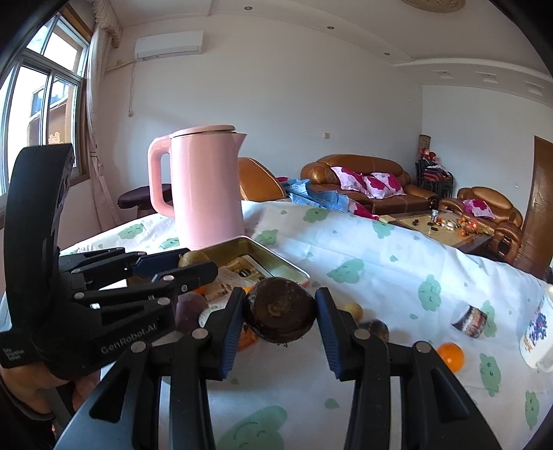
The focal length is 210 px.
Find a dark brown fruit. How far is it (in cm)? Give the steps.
Position in the image: (280, 315)
Edges: (254, 285), (304, 335)
Span in pixels = √((304 − 254)² + (335 − 285)²) = 71 px
Actual span ≈ 3.7 cm
Distance = focal length × actual span / span in pixels = 210 × 3.7 / 71 = 10.9 cm
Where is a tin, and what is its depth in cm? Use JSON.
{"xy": [277, 258], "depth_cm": 28.7}
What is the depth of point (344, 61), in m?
2.254
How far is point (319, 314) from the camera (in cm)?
10.5
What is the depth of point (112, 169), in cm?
175.8
